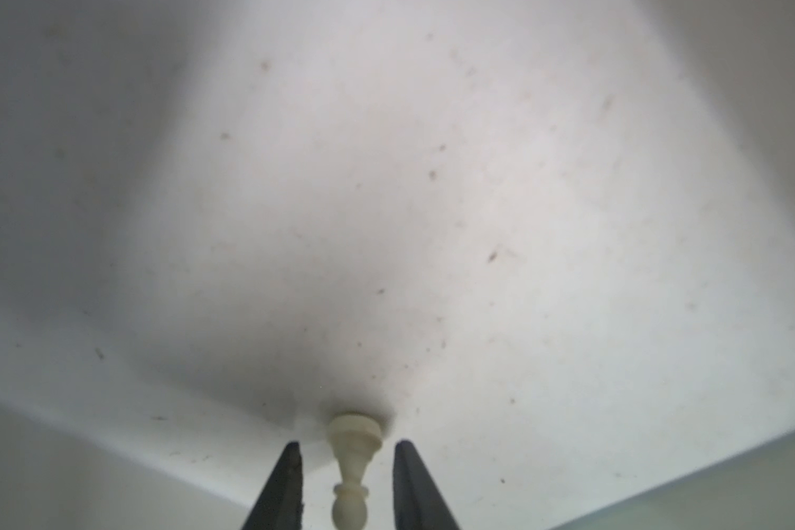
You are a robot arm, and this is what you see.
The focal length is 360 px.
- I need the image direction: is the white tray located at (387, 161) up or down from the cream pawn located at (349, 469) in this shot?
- Up.
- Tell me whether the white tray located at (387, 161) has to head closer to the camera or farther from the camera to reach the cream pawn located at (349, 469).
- Farther.
